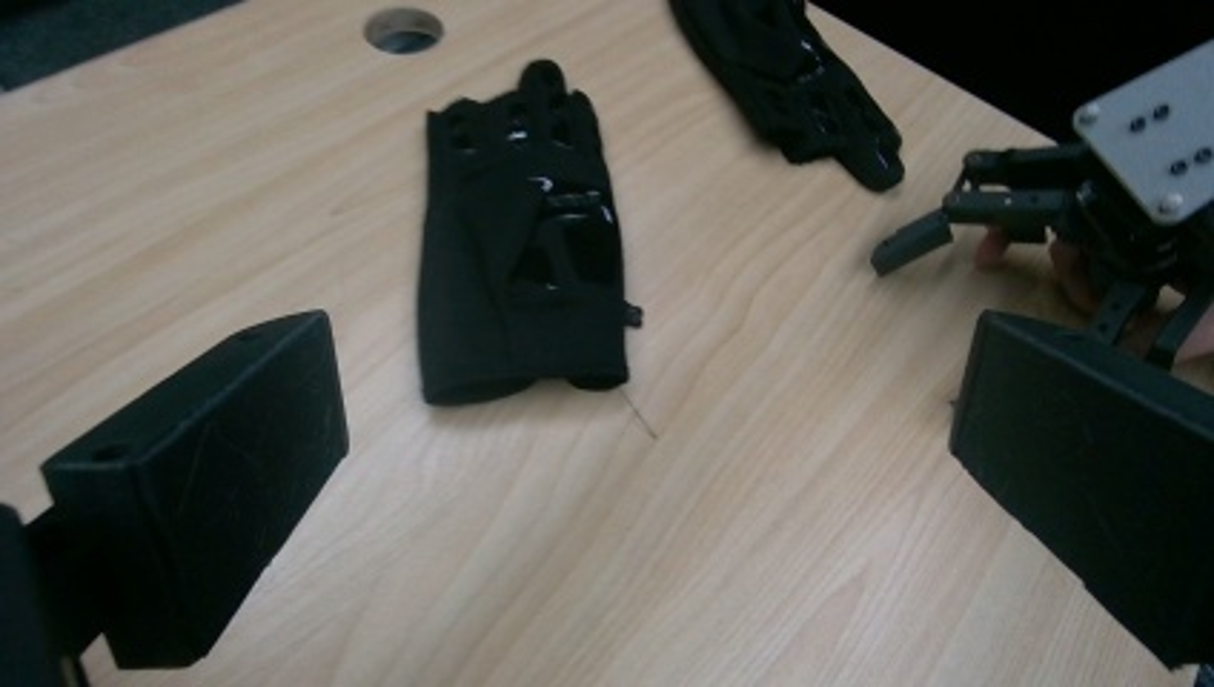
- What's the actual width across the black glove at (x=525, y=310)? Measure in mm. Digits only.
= 95
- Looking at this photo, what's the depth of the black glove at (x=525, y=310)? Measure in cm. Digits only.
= 28.1
